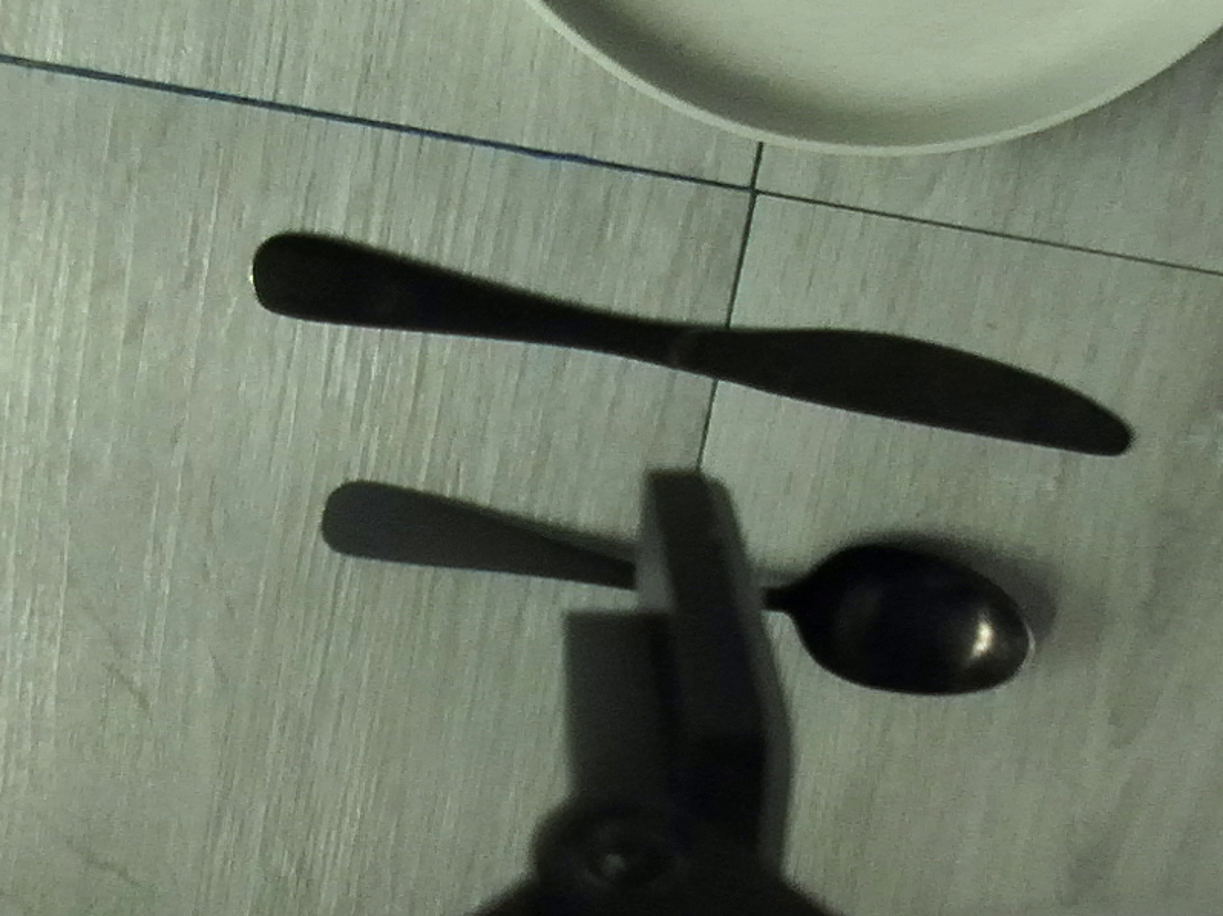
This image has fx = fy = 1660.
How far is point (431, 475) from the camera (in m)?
0.44
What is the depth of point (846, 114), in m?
0.41
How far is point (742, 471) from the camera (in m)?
0.45
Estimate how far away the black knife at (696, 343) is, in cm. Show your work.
Actual size ≈ 23.4 cm
Edges: (253, 267), (1116, 415)
Apparent size = √((1116 − 253)² + (415 − 267)²) = 876 px
Depth = focal length × actual size ÷ apparent size = 1660 × 23.4 ÷ 876 = 44.3 cm
